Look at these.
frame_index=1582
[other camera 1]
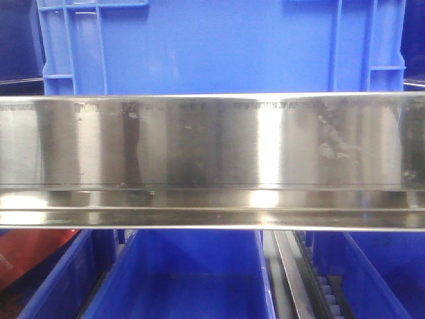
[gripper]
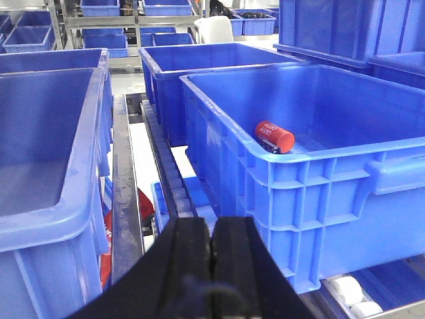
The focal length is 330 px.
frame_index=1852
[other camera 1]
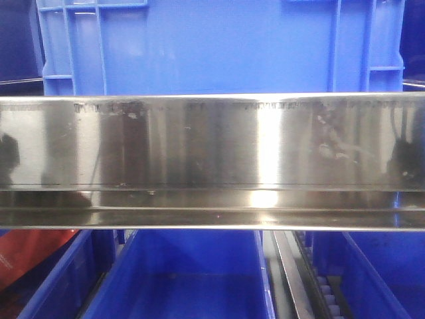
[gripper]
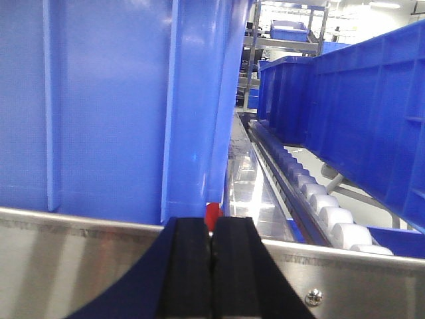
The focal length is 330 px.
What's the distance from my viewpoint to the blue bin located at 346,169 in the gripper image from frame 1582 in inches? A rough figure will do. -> About 12 inches.
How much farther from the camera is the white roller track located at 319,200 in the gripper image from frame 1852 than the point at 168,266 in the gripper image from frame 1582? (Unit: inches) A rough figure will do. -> 11 inches.
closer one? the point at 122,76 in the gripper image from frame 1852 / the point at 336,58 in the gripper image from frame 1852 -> The point at 122,76 in the gripper image from frame 1852.
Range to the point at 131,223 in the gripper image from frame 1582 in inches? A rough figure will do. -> About 17 inches.
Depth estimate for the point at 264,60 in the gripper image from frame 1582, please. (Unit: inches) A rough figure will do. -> About 36 inches.
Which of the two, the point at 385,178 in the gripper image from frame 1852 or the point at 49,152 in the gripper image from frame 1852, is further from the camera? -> The point at 385,178 in the gripper image from frame 1852.
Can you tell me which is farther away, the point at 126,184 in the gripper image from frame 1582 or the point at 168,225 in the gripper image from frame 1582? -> The point at 126,184 in the gripper image from frame 1582.
